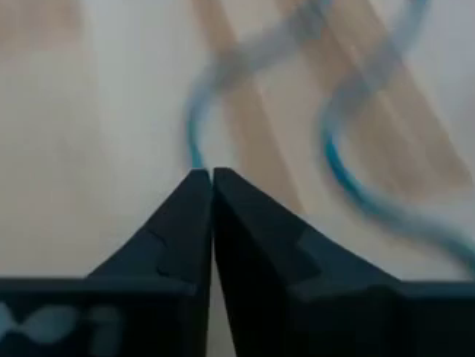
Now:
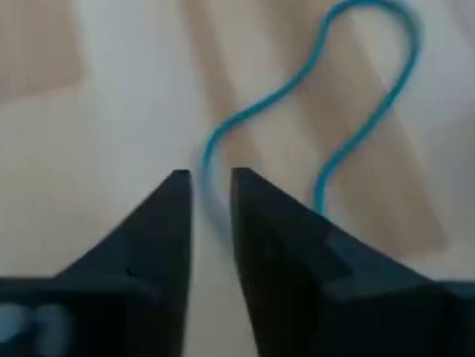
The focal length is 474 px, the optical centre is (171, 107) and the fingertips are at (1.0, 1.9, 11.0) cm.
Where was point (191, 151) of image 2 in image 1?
[187, 85]
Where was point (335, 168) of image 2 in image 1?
[349, 117]
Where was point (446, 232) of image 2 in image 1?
[469, 172]
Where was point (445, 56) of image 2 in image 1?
[455, 7]
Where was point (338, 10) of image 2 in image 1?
out of view
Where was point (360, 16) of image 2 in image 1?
out of view
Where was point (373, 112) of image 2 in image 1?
[382, 57]
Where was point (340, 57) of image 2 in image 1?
[345, 7]
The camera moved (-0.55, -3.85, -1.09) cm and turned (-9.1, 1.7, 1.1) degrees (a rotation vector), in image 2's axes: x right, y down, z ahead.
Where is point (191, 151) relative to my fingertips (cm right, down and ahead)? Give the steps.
Same point in image 1: (187, 85)
Lens distortion: small
Without the rotation = (187, 85) rotated by (9.1, -1.7, -1.1) degrees = (172, 8)
Disparity in y = 8 - 151 = -143 px
Pixels from centre = 8 - 107 = -99 px
Depth = (focal length * move down - pixels from centre * move ahead) / disparity = (474 * (-3.85) - (-99) * (-1.09)) / (-143) = (-1824.9 - 107.91) / (-143) = -1932.81 / (-143) = 13.5 cm
Right of the camera = (x - centre x) * depth / focal length = (191 - 171) * 13.5 / 474 = 0.6 cm
Down from the camera = (y - centre y) * depth / focal length = (151 - 107) * 13.5 / 474 = 1.3 cm
Offset = (right, down, depth) - fingertips = (0.6, 1.3, 13.5) - (1.0, 1.9, 11.0) = (-0.4, -0.6, 2.5) cm
Would the fingertips close on that exact spot? no
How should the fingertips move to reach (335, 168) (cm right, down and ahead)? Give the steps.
Same point in image 1: (349, 117)
Lens distortion: small
Without the rotation = (349, 117) rotated by (9.1, -1.7, -1.1) degrees = (334, 38)
Disparity in y = 38 - 168 = -130 px
Pixels from centre = 38 - 107 = -69 px
Depth = (focal length * move down - pixels from centre * move ahead) / disparity = (474 * (-3.85) - (-69) * (-1.09)) / (-130) = (-1824.9 - 75.21) / (-130) = -1900.11 / (-130) = 14.6 cm
Right of the camera = (x - centre x) * depth / focal length = (335 - 171) * 14.6 / 474 = 5.1 cm
Down from the camera = (y - centre y) * depth / focal length = (168 - 107) * 14.6 / 474 = 1.9 cm
Offset = (right, down, depth) - fingertips = (5.1, 1.9, 14.6) - (1.0, 1.9, 11.0) = (4.1, 0.0, 3.6) cm
Would the fingertips close on that exact spot? no
